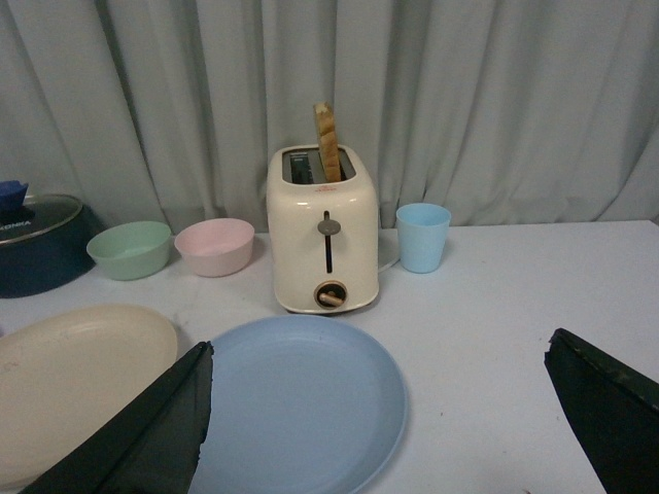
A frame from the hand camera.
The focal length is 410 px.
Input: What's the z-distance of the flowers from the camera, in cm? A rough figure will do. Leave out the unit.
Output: Not in the image
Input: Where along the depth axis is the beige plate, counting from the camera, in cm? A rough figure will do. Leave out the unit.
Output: 43
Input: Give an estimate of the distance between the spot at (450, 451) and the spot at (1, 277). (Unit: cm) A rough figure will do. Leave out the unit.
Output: 59
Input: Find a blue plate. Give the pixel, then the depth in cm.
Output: (300, 402), 40 cm
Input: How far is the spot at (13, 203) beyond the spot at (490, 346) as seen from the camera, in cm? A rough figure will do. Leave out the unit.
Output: 11
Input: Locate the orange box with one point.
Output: Can't see any orange box
